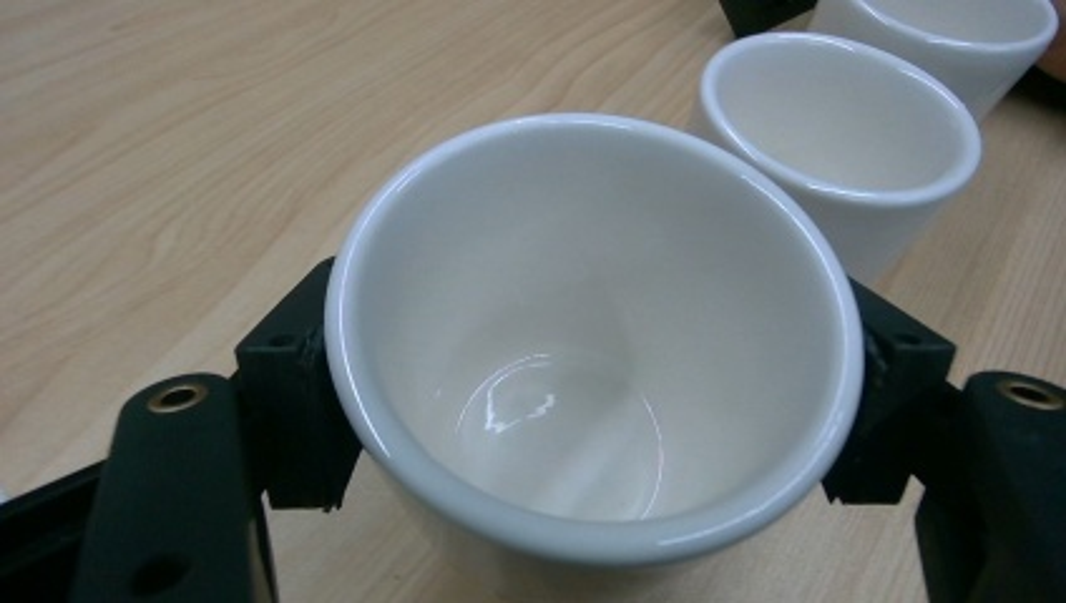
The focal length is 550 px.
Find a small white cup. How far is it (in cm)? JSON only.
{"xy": [594, 332], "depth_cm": 11.6}
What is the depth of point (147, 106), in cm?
22.6
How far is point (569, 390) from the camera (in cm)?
11.8
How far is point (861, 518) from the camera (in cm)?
14.3
